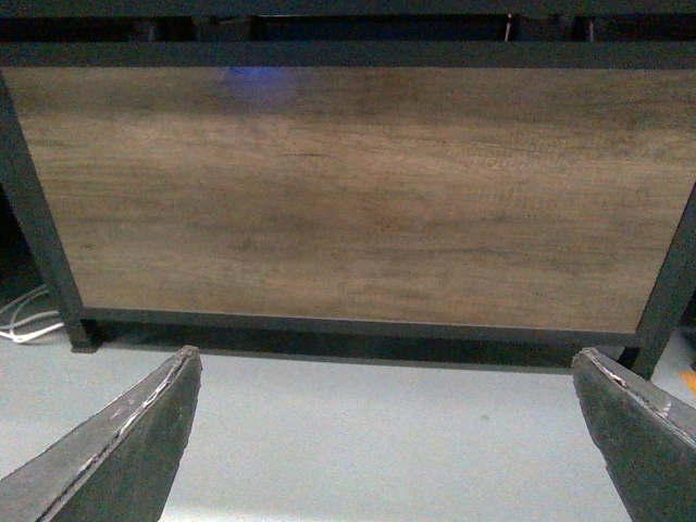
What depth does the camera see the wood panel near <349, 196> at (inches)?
24.1 in

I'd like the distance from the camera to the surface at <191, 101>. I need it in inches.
22.0 in

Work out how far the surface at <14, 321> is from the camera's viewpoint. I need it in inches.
35.8 in

